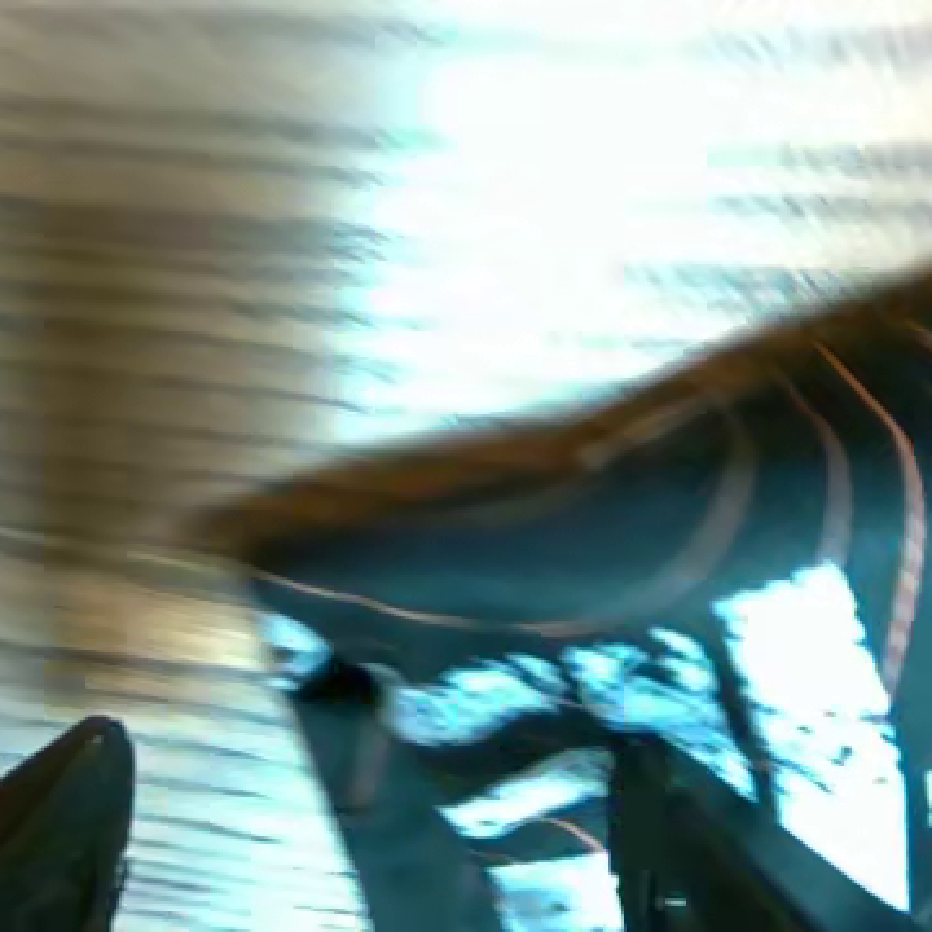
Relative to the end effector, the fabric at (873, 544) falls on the right.
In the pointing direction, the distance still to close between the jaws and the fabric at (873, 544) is 2.7 cm.
